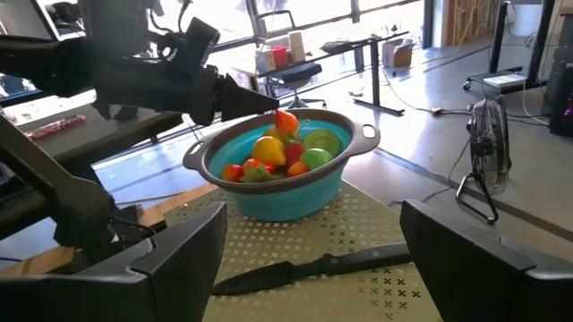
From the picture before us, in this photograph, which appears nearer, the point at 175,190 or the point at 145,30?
the point at 145,30

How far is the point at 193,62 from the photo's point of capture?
0.333 m

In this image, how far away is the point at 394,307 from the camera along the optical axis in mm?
234

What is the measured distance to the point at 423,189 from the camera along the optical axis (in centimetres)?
189.4

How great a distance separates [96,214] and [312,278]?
418mm

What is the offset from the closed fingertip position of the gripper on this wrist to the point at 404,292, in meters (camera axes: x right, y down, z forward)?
(0.085, 0.093, 0.136)

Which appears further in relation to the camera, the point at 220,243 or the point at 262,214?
the point at 262,214

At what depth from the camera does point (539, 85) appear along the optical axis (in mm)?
2728

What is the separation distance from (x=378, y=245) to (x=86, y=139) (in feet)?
2.852

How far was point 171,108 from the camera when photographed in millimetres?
340

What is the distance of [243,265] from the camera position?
0.980 ft

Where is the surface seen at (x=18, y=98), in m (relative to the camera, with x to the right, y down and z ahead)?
(-2.492, -0.562, 2.607)

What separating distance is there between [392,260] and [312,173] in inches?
4.27

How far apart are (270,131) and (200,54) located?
135mm

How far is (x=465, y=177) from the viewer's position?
186.6 centimetres

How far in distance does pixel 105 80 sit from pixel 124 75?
0.071ft

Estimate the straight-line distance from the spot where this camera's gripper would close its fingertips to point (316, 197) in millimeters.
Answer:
215

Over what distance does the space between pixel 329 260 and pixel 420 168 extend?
2.032m

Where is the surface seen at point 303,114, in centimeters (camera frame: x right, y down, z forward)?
(1.8, -6.9, 43.3)

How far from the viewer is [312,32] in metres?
3.678

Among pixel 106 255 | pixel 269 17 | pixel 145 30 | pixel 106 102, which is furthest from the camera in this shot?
pixel 269 17

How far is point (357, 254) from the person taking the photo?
27.6cm

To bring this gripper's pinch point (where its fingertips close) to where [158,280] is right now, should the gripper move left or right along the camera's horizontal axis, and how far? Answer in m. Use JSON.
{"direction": "left", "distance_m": 0.038}

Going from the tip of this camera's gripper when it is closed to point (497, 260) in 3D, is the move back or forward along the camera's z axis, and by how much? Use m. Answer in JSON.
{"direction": "back", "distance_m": 0.046}

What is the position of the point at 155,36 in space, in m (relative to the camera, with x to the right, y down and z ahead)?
(-0.149, -0.135, 0.313)

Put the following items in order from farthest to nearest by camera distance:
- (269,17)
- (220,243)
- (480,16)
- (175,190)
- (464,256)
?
(480,16) → (269,17) → (175,190) → (220,243) → (464,256)

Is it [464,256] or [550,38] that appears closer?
[464,256]
